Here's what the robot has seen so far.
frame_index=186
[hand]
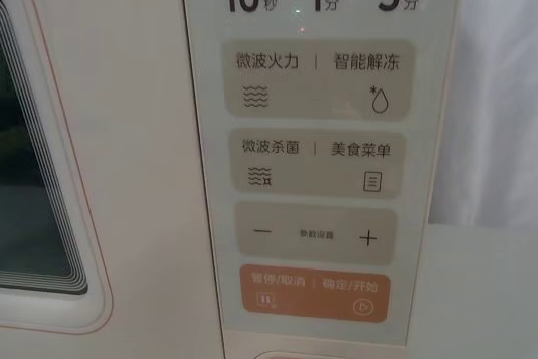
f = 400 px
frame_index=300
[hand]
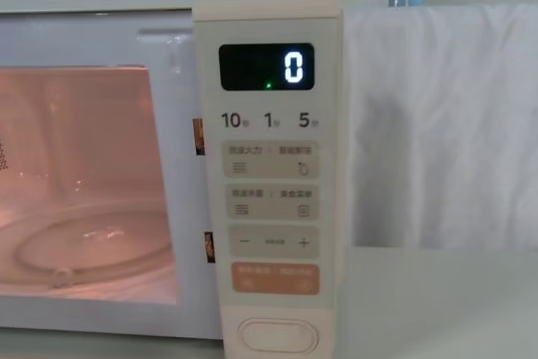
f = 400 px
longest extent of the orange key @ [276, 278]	5.9 centimetres
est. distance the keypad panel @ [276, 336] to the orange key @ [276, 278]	4.7 centimetres
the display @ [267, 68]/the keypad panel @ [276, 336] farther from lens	the keypad panel
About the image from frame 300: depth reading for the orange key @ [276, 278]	26.6 centimetres
